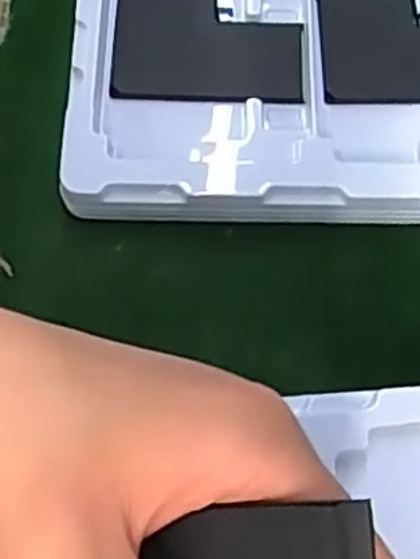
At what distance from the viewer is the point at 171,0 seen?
395mm

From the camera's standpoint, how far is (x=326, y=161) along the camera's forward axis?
1.168ft

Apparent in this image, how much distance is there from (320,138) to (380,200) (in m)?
0.04

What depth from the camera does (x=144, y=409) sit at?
179 millimetres

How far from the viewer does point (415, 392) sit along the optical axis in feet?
0.89

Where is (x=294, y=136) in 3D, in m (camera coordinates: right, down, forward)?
(0.038, -0.065, 0.363)

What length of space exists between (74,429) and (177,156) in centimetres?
20.4

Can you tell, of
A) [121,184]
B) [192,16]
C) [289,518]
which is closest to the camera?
[289,518]

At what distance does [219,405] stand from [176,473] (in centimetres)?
1.7

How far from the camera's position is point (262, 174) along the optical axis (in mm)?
353

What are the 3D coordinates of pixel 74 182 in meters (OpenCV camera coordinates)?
(-0.058, -0.042, 0.351)

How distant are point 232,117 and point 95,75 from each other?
2.64 inches

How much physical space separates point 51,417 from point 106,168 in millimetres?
194

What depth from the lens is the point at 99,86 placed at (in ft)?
1.24

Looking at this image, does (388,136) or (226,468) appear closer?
(226,468)

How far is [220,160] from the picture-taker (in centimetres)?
35.7

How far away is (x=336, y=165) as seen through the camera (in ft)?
1.17

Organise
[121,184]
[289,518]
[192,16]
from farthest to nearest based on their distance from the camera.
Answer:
[192,16], [121,184], [289,518]

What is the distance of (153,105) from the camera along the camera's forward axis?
0.38m

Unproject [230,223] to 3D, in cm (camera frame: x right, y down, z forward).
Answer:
(0.9, -2.6, 36.9)

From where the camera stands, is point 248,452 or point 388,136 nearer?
point 248,452

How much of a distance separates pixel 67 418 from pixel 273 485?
45 mm

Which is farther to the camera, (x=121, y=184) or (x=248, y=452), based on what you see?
(x=121, y=184)
